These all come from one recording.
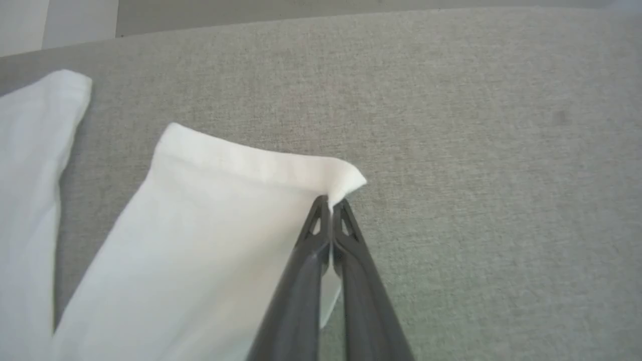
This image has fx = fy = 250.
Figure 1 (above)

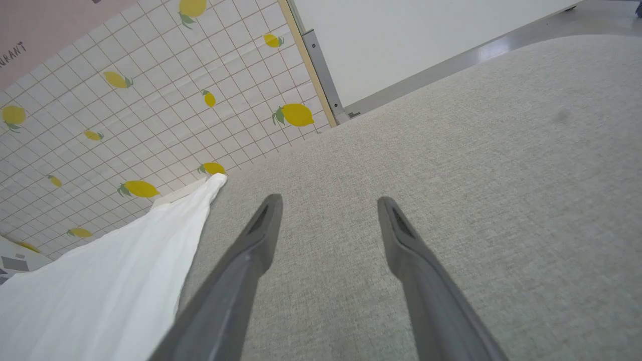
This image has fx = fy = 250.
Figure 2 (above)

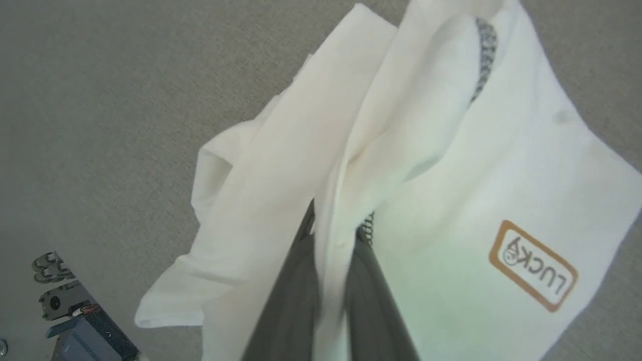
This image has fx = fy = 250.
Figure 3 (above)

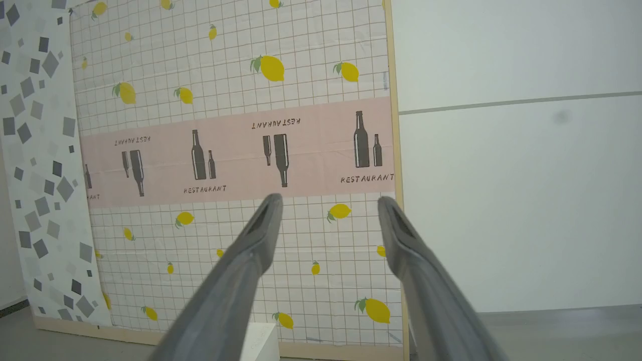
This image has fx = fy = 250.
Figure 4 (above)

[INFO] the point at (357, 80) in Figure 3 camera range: 155 mm
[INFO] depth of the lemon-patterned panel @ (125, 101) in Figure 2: 659 mm
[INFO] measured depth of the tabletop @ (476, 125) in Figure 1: 127 mm
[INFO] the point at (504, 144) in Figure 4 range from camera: 897 mm
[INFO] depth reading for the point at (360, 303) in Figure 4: 845 mm
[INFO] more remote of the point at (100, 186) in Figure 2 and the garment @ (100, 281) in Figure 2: The point at (100, 186) in Figure 2
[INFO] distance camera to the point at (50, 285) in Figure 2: 272 mm
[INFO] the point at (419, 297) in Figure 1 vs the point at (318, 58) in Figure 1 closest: The point at (419, 297) in Figure 1
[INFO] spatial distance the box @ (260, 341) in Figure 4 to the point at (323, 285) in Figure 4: 280 mm
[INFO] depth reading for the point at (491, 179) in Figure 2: 149 mm
